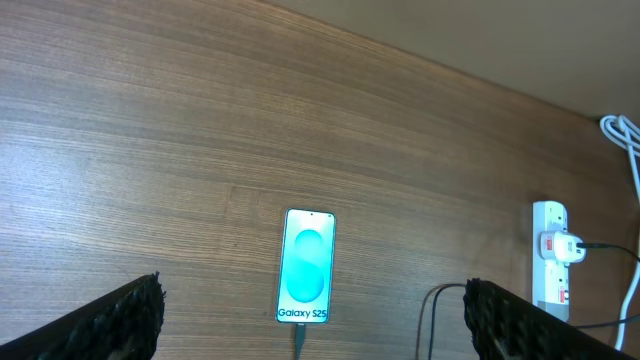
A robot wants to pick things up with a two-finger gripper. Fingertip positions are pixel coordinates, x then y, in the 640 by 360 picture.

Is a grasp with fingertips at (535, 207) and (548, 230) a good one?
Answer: No

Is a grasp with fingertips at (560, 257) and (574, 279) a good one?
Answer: No

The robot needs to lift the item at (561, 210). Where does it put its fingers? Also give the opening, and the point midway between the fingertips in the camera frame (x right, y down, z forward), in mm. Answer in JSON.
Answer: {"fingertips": [[574, 231], [589, 255]], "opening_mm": 47, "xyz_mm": [430, 104, 528]}

